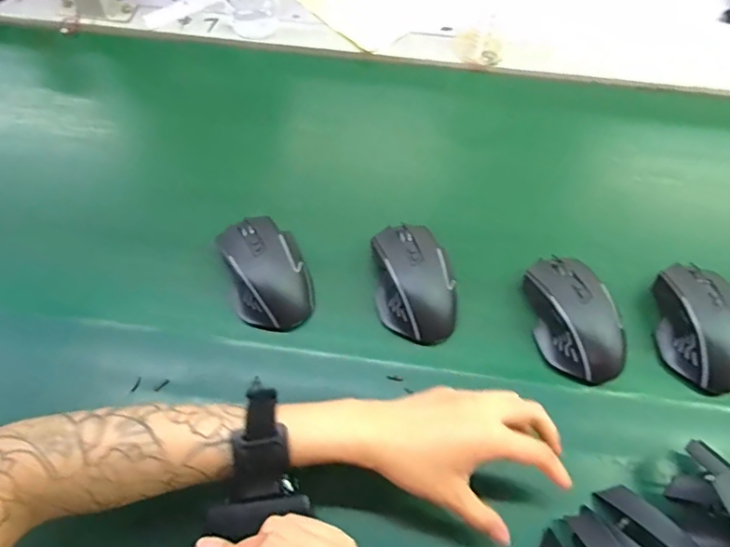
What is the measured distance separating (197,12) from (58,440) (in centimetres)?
58.6

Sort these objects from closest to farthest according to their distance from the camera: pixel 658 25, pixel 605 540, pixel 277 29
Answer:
pixel 605 540
pixel 277 29
pixel 658 25

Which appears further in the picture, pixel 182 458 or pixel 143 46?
pixel 143 46

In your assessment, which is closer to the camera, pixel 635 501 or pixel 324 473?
pixel 635 501

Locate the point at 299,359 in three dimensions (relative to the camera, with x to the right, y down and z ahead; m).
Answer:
(-0.058, 0.075, 0.454)

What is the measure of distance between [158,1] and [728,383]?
2.560 ft

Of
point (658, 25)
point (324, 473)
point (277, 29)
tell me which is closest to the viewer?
point (324, 473)

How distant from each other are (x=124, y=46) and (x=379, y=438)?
634 mm

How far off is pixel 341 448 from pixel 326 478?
0.407 ft

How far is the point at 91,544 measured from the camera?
36.9 centimetres

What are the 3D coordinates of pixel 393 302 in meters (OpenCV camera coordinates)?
(0.025, 0.027, 0.477)

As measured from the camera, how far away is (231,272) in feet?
1.555

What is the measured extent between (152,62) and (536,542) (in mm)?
703

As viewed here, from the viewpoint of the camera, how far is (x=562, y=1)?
0.785 meters

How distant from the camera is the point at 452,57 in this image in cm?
66.6

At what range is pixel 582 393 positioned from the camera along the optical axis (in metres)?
0.459

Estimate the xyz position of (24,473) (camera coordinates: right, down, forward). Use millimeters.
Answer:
(-197, 116, 294)

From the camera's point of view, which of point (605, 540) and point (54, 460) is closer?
point (54, 460)

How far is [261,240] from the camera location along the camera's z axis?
0.477 metres

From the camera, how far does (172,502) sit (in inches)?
15.52

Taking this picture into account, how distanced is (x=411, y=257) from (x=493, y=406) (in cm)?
15.4

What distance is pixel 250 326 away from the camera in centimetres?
46.2

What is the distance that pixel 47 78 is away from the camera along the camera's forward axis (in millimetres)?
692
